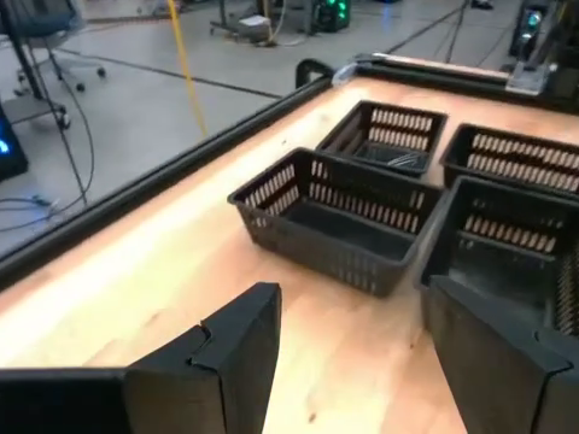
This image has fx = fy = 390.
Is point (39, 181) in front of point (518, 218), as seen from the camera? no
Of point (415, 45) and point (536, 389), is the latter farther from the camera? no
which is deeper point (81, 69) or point (241, 273) point (81, 69)
